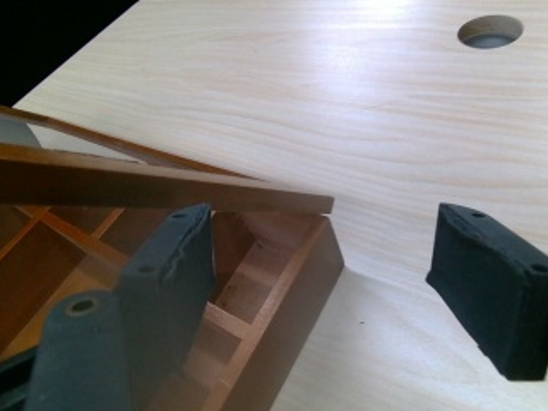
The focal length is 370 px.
the spot at column 218, row 300 compared to the spot at column 375, row 353, nearer: spot at column 375, row 353
range to the spot at column 110, row 29 (cm): 58.9
shallower of the spot at column 466, row 283 and the spot at column 122, row 38: spot at column 466, row 283
the spot at column 250, row 321 z-depth (cm): 22.1
viewer distance to the spot at column 218, row 233 (cm): 22.1
Euclidean distance the spot at column 218, row 300 to the spot at column 110, row 29 (cm): 53.4
